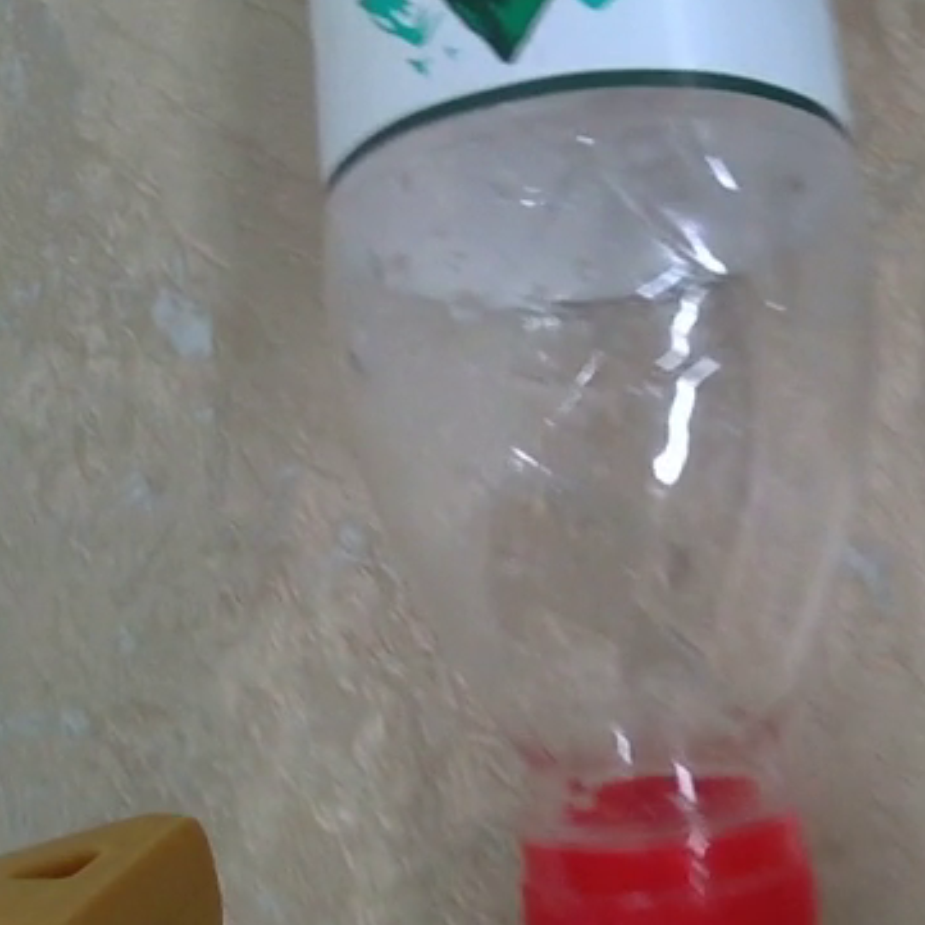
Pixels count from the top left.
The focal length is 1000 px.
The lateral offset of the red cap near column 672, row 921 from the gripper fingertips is 0.5 centimetres to the right.
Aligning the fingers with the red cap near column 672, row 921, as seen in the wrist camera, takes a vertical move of 0.8 centimetres down.
